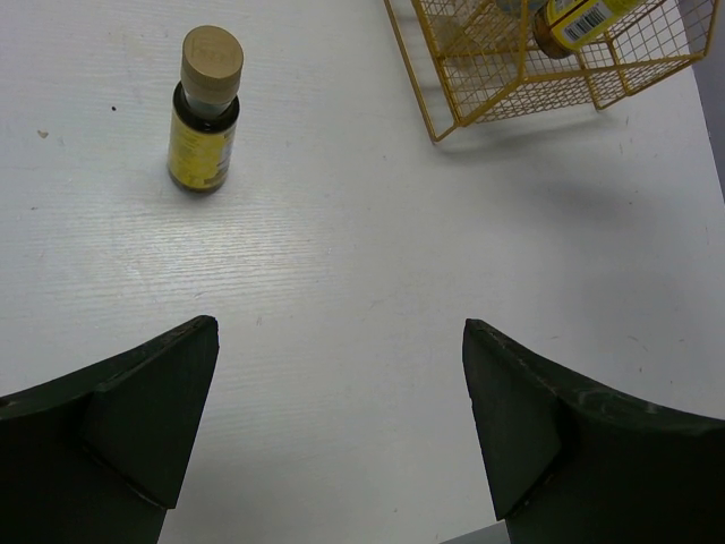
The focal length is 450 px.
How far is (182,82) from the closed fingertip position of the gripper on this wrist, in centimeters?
15.6

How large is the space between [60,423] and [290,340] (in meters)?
0.28

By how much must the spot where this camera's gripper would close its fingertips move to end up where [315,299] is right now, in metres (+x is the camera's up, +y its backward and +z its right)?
(-0.002, -0.216, -0.026)

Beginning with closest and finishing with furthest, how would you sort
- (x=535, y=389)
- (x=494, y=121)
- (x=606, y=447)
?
(x=606, y=447), (x=535, y=389), (x=494, y=121)

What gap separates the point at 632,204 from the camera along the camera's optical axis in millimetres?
530

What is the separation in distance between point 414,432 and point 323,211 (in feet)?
0.67

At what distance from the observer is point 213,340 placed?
14.8 cm

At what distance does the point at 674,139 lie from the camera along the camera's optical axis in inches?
22.93

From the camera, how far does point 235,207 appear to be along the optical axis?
352 mm

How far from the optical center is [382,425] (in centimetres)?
37.0

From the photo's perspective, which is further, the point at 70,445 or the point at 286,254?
the point at 286,254

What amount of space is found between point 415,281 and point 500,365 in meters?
0.29

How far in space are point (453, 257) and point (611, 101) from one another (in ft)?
1.06

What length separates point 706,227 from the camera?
1.897 feet

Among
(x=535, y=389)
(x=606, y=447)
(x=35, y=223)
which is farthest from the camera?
(x=35, y=223)

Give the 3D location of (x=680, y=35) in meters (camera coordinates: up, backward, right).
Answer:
(0.344, -0.630, 0.467)

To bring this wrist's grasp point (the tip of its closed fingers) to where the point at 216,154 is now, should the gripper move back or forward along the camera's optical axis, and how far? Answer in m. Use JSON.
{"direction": "forward", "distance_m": 0.131}

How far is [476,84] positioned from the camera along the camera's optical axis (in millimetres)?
465

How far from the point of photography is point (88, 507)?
80 millimetres

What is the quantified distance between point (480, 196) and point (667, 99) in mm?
365

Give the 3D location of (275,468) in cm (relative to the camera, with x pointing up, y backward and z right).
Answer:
(-14.5, -33.3, -5.9)

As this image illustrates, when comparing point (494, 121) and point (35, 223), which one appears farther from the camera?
point (494, 121)

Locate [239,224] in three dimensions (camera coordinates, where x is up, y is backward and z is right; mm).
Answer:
(41, -351, -90)

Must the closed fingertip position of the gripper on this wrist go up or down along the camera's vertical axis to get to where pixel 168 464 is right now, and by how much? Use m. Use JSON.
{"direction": "down", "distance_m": 0.031}

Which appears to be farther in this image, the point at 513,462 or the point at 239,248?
the point at 239,248

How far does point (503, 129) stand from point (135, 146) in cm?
35.7

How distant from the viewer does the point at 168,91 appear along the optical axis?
0.35m
